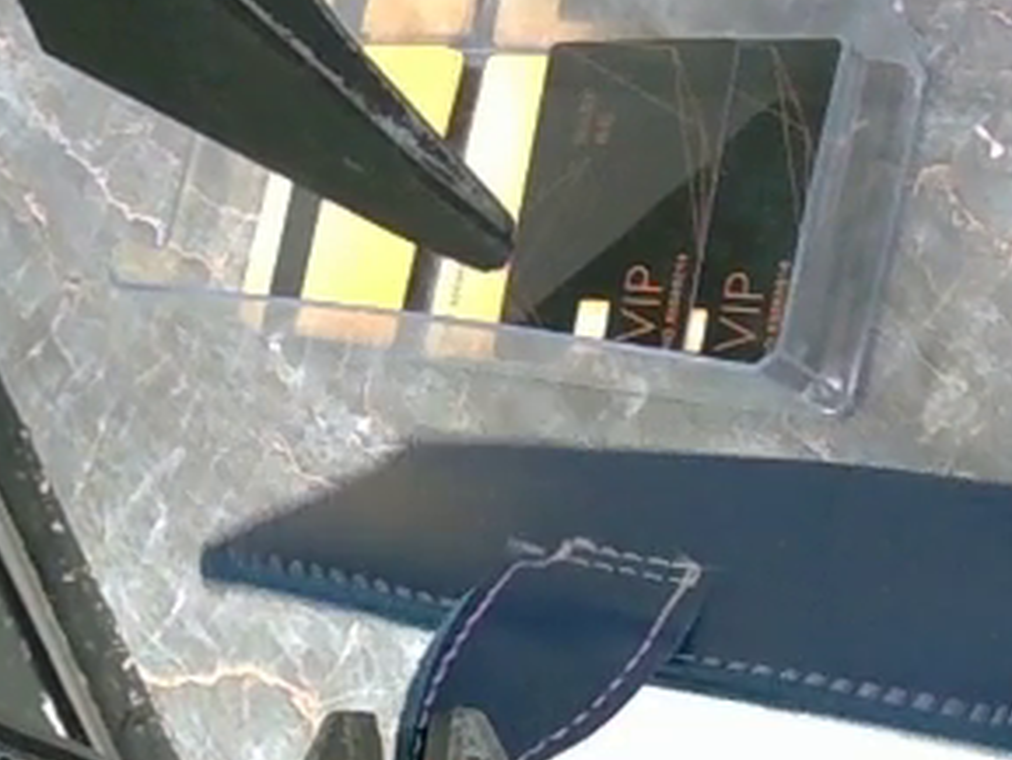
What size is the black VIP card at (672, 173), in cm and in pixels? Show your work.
Actual span ≈ 7.9 cm
Endpoints: (644, 343), (696, 39)
Span in the image = √((696 - 644)² + (343 - 39)²) = 308 px
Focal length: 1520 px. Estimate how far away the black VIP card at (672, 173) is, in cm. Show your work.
Distance = focal length · actual span / span in the image = 1520 · 7.9 / 308 = 39.0 cm
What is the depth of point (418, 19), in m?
0.44
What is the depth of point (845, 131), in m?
0.37
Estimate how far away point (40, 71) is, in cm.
53.4
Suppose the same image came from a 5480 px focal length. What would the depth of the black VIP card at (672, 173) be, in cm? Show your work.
Distance = focal length · actual span / span in the image = 5480 · 7.9 / 308 = 140.6 cm
